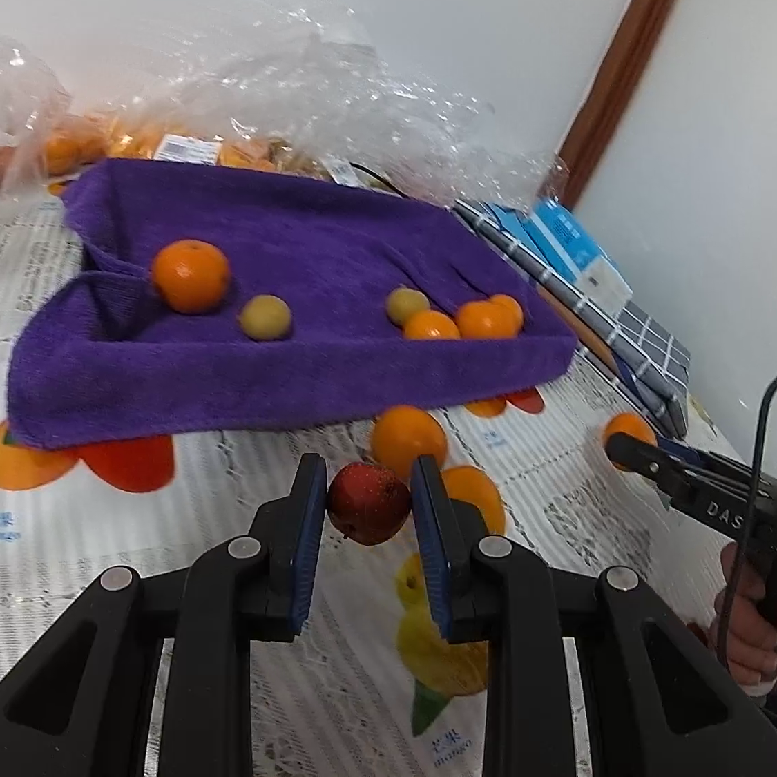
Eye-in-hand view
Width across the small red fruit at <368, 504>, please. I need it in centimetres. Reply in plain English. The real width of the small red fruit at <368, 504> is roughly 2.3 centimeters.
Let me check the distance from the small red fruit at <368, 504> to the yellow-green fruit at <403, 301>. I need it in centimetres. Reply in plain English. Between the small red fruit at <368, 504> and the yellow-green fruit at <403, 301>, the distance is 17.1 centimeters.
Let me know the depth of the purple towel at <103, 363>. I need it in centimetres. Reply in plain English. The depth at the purple towel at <103, 363> is 12.7 centimeters.
What depth does the camera see the yellow-green fruit at <403, 301> at, in centimetres? Reply in plain English. The depth of the yellow-green fruit at <403, 301> is 26.3 centimeters.
